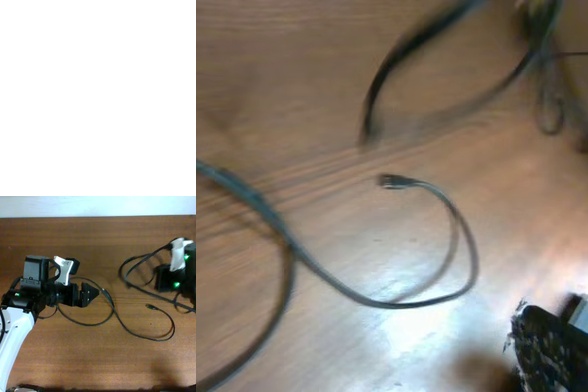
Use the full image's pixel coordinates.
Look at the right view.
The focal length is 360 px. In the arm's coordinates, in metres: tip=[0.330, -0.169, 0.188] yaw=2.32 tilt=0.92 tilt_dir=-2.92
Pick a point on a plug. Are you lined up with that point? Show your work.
Plug: at (389, 181)
Where the gripper would land if lowered vertically: (199, 309)
Gap right in the image ~ 0.182 m
Gap up in the image ~ 0.137 m
Image right, in the arm's axes = (cos(yaw), sin(yaw)) = (cos(2.32), sin(2.32)) = (-0.681, 0.732)
Image up, in the arm's axes = (-sin(yaw), cos(yaw)) = (-0.732, -0.681)
Move = gap right * image right + gap up * image up = 0.182 * (-0.681, 0.732) + 0.137 * (-0.732, -0.681) = (-0.224, 0.040) m
Goal = tip + move = (0.330, -0.169) + (-0.224, 0.040) = (0.106, -0.129) m
Distance to move = sqrt((-0.224)**2 + 0.040**2) = 0.228 m
Lined up (within 0.02 m)? 0.228 >= 0.02, so no
